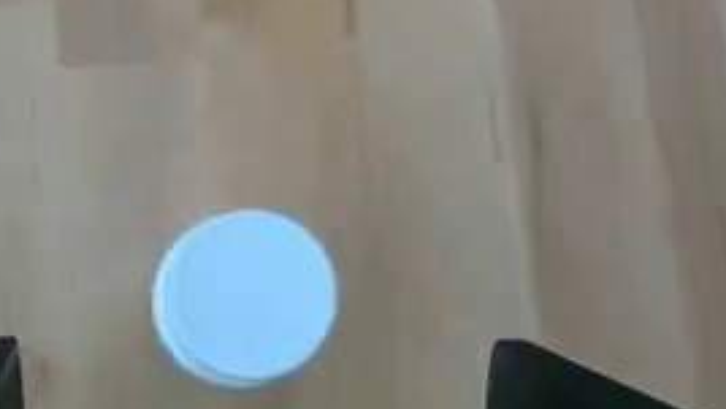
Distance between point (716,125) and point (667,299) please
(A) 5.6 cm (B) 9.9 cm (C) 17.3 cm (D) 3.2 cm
A
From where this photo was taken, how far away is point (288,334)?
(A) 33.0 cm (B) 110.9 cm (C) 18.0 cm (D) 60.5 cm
C
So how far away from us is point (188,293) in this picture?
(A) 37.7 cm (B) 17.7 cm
B
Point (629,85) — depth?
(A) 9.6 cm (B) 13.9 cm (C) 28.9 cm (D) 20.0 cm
C
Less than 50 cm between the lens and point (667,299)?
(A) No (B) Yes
B
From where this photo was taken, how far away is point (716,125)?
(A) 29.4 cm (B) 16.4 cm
A
